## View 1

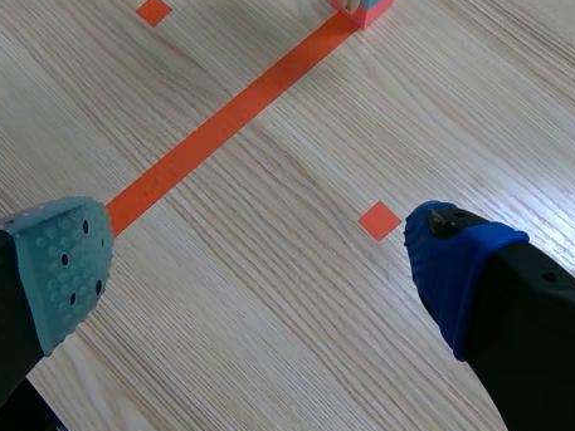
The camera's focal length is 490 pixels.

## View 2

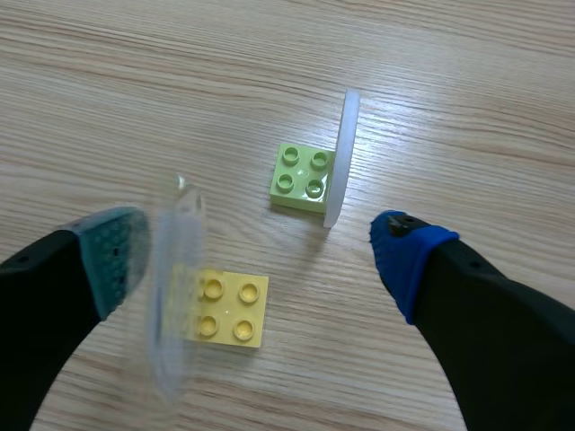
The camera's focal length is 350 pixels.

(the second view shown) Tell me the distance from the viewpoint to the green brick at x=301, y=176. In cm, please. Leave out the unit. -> 19.7
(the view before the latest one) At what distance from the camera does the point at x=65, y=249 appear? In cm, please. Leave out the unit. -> 11.0
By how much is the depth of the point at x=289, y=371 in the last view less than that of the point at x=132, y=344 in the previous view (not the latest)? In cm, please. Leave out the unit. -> 9.4
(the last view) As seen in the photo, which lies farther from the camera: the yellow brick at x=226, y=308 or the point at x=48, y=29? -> point at x=48, y=29
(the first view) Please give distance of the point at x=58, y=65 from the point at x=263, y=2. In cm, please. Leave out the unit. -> 15.1
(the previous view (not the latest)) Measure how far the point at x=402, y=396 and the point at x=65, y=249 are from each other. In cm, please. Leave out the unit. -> 22.5
